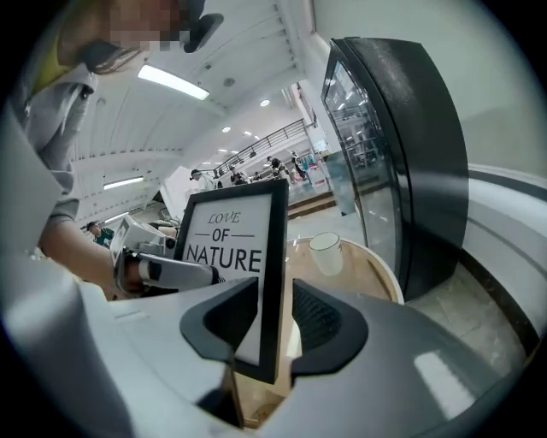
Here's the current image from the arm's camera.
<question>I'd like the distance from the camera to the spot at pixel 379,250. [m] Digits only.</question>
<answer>0.508</answer>
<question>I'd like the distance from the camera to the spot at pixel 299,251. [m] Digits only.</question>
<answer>0.548</answer>
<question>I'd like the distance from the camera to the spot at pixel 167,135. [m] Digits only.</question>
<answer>2.189</answer>
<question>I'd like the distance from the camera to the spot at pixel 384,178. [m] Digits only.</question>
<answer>0.327</answer>
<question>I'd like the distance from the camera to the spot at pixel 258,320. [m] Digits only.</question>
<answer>0.101</answer>
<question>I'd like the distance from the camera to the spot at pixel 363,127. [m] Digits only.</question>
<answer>0.317</answer>
